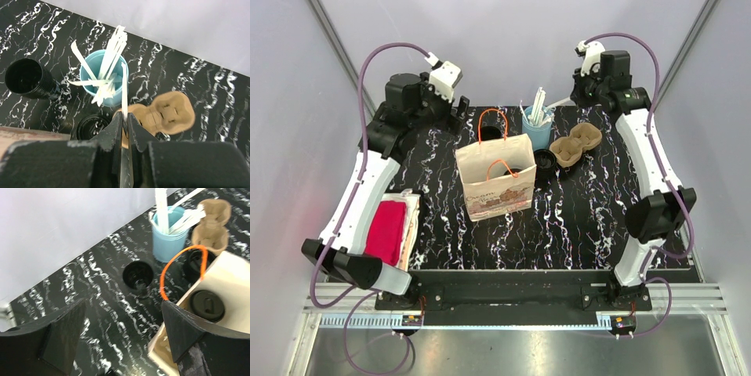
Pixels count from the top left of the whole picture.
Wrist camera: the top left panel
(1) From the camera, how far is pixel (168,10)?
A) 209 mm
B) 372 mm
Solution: B
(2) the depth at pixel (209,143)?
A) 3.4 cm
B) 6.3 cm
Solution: A
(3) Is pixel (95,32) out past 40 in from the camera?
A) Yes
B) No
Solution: B
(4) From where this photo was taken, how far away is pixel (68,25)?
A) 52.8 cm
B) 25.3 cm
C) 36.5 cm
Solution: A
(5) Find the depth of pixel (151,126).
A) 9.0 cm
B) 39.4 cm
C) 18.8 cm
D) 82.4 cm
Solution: B
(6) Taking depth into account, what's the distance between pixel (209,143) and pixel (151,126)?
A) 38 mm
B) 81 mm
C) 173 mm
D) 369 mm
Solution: D
